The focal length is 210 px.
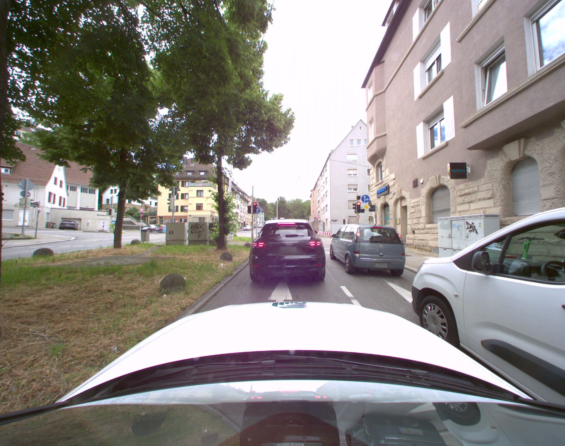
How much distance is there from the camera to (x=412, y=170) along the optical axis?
11.9m

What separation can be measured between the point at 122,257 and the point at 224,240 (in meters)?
3.96

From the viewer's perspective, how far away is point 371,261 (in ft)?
20.1

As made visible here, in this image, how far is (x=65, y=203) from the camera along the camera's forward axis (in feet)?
125

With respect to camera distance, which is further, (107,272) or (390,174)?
(390,174)

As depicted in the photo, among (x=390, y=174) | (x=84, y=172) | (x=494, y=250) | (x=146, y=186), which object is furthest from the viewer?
(x=390, y=174)

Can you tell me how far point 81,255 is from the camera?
7.98 m

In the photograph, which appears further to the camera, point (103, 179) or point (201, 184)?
point (201, 184)

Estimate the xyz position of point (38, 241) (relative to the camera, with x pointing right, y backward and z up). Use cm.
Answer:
(-1739, -1483, -135)

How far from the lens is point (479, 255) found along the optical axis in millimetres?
2078

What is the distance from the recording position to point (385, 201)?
1526 centimetres

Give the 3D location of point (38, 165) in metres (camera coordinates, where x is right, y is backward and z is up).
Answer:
(-38.08, -32.42, 8.57)

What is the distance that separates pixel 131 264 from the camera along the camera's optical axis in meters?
6.29

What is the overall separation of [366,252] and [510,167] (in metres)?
5.45

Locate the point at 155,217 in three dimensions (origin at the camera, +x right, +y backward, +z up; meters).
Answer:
(-31.17, -50.42, 1.01)

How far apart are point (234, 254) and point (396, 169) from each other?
11417mm

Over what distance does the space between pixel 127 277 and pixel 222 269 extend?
2.37 meters

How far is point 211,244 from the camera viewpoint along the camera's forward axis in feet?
38.7

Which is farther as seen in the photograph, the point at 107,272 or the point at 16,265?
the point at 16,265

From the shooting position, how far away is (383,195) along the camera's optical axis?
50.6ft

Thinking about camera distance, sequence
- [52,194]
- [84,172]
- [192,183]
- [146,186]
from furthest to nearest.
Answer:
[192,183] → [52,194] → [84,172] → [146,186]

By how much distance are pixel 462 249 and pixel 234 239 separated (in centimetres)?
1723

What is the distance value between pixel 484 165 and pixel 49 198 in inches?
1959
